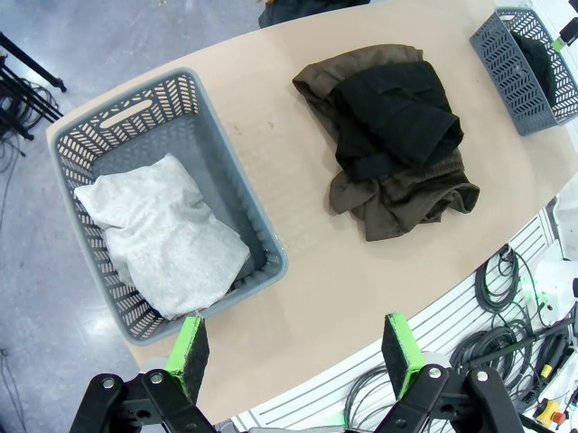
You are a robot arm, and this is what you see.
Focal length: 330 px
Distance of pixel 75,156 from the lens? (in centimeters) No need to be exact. 41 centimeters.
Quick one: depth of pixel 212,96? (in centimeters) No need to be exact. 52 centimeters.
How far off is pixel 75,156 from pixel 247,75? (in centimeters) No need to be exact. 32 centimeters.
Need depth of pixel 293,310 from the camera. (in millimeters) 505 millimeters.
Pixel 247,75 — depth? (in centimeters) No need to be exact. 53 centimeters.
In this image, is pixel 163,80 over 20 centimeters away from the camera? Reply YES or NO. YES.
